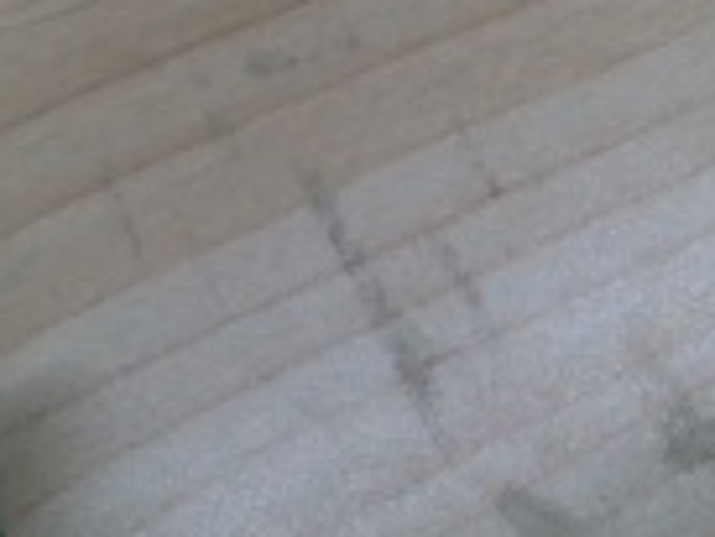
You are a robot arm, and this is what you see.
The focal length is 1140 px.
How much distance separates the camera from the spot at [101, 497]?
[A] 38.9 cm
[B] 16.5 cm
[C] 10.7 cm
[D] 25.3 cm
Answer:
C
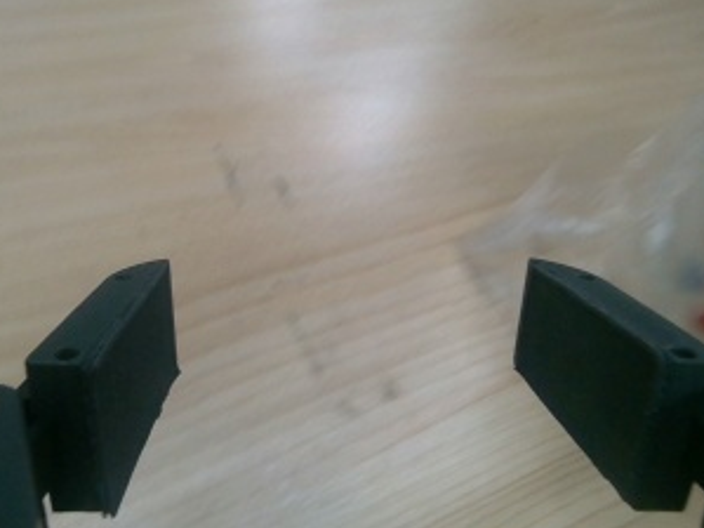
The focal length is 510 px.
How much distance separates the camera from the spot at [363, 352]?
[A] 18.7 cm
[B] 9.8 cm
Answer:
A
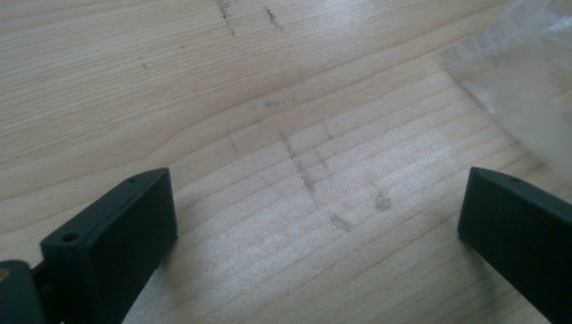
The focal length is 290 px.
How much distance separates the camera from the spot at [325, 201]?
[A] 10.7 cm
[B] 16.7 cm
Answer:
A
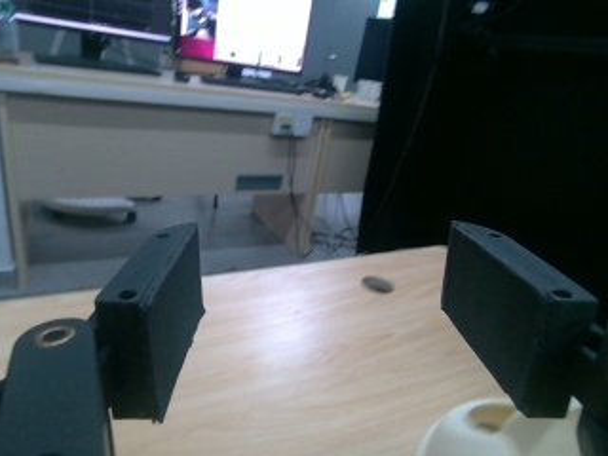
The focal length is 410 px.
How much distance separates the camera from the spot at [466, 270]?
[A] 5.8 cm
[B] 9.7 cm
Answer:
B
